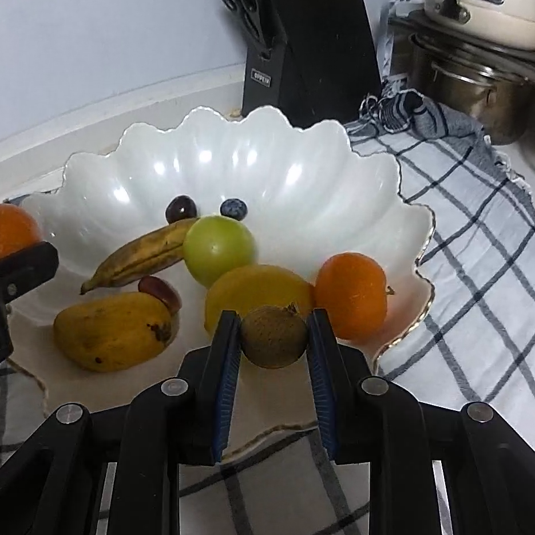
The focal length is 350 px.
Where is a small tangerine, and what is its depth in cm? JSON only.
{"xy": [351, 289], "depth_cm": 17.6}
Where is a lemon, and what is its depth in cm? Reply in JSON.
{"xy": [259, 292], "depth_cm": 17.9}
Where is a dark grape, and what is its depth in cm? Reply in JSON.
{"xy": [182, 209], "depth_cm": 27.4}
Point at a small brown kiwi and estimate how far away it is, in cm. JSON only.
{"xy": [273, 336], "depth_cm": 10.7}
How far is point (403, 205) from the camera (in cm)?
22.3
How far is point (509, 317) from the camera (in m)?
0.218
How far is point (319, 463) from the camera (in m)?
0.162
